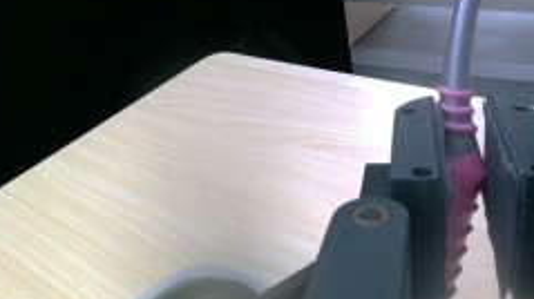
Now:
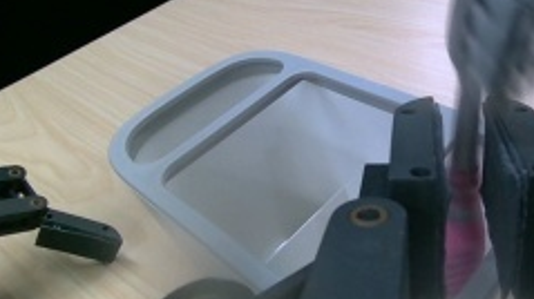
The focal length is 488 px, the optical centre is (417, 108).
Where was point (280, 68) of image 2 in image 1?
hidden
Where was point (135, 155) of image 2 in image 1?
out of view
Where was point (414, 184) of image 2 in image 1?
on the gripper
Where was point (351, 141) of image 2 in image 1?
out of view
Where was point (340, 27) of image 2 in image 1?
[296, 146]
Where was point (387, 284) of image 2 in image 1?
on the gripper
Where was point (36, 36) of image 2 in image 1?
out of view
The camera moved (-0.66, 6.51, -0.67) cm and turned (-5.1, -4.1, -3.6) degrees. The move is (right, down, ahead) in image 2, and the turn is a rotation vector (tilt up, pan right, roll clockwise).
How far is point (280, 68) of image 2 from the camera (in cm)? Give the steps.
Match in image 1: hidden, so can't triangulate
Depth ≈ 20.5 cm
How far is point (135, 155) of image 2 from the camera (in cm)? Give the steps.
Match in image 1: out of view, so can't triangulate
Depth ≈ 17.6 cm
